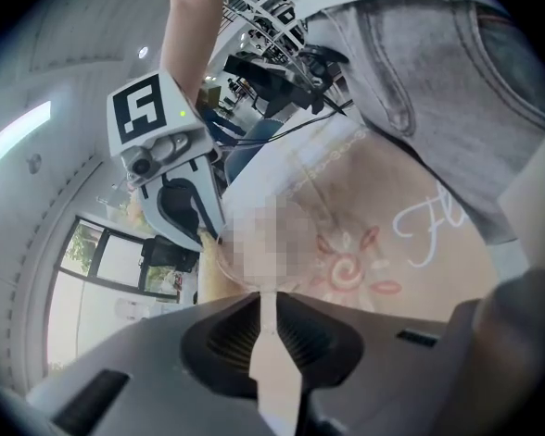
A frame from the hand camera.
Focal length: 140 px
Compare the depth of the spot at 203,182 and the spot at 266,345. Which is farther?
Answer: The spot at 266,345.
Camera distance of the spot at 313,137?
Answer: 25.7cm.
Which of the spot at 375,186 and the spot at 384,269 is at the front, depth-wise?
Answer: The closer one is the spot at 384,269.
